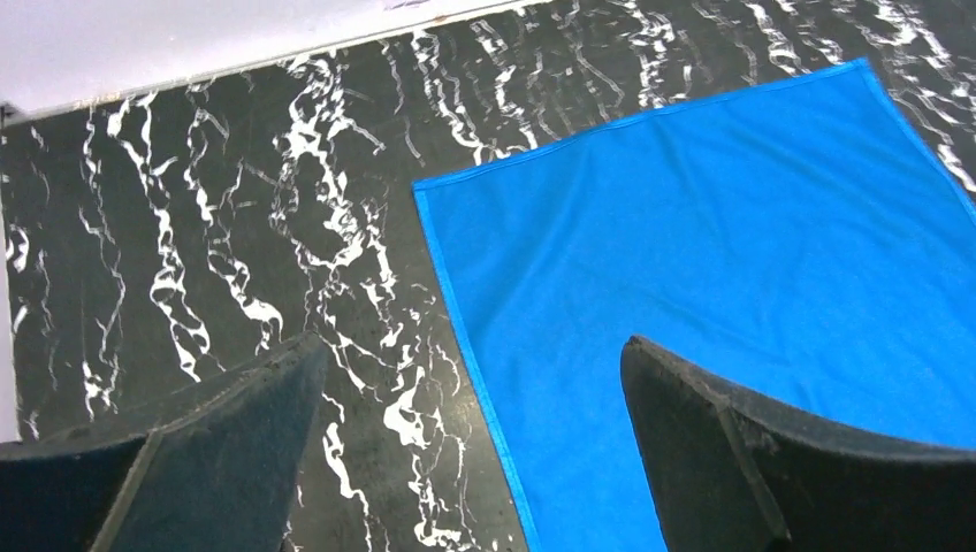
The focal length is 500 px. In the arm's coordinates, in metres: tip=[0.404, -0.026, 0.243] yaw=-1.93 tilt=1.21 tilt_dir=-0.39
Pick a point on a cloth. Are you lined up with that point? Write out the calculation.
Cloth: pixel (740, 227)
Spot straight below the gripper: (452, 407)
Gap right in the picture ≈ 0.246 m
Gap up in the picture ≈ 0.151 m
Picture right, in the arm's axes = (cos(yaw), sin(yaw)) = (cos(-1.93), sin(-1.93)) = (-0.352, -0.936)
Picture up, in the arm's axes = (-sin(yaw), cos(yaw)) = (0.936, -0.352)
Move = gap right × picture right + gap up × picture up = 0.246 × (-0.352, -0.936) + 0.151 × (0.936, -0.352) = (0.055, -0.283) m
Goal = tip + move = (0.404, -0.026) + (0.055, -0.283) = (0.459, -0.309) m
Distance to move = √(0.055² + (-0.283)²) = 0.288 m
Lined up (within 0.02 m)? 0.288 ≥ 0.02, so no
